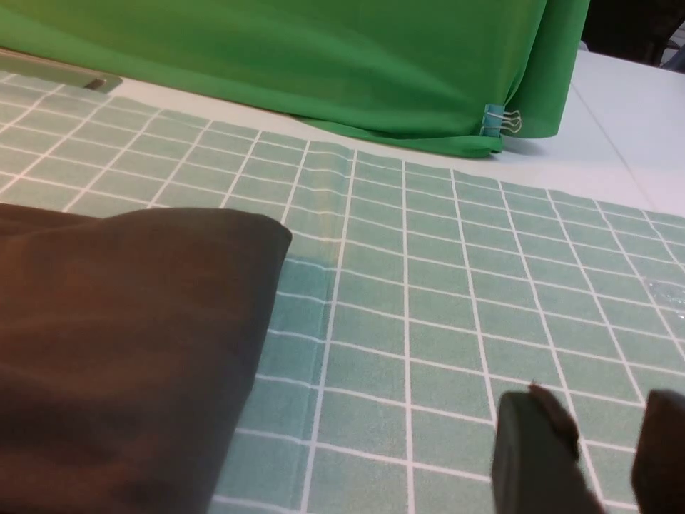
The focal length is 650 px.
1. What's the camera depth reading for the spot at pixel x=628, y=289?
498 mm.
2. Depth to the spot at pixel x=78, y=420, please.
Estimated at 261 mm.
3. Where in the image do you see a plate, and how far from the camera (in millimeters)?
I can't see the plate here.
